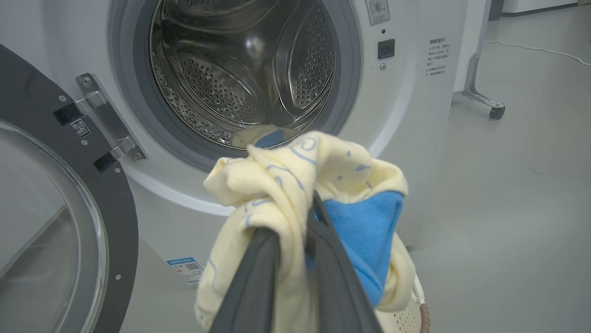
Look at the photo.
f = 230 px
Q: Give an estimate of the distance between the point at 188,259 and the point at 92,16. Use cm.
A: 47.4
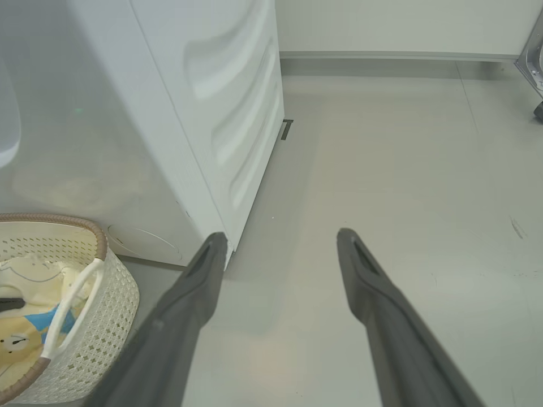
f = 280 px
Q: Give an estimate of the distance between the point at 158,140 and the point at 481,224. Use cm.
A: 53.5
